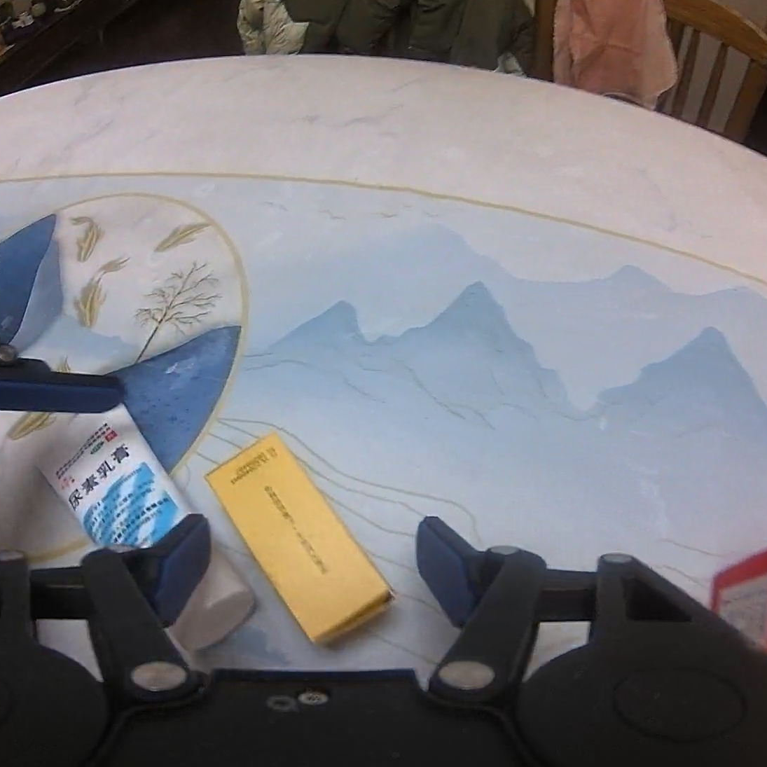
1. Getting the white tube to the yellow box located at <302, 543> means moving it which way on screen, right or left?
Right
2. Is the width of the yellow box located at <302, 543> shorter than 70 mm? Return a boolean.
True
